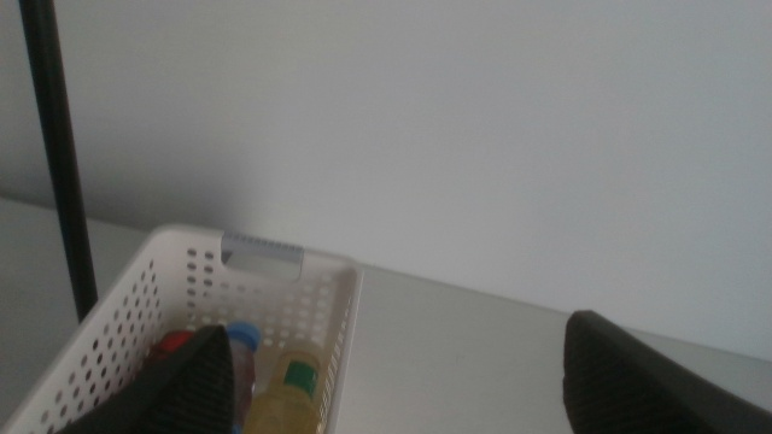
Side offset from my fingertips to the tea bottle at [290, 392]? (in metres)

From here, 0.085 m left.

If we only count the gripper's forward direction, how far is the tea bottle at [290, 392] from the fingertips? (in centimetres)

Something like 27.4 cm.

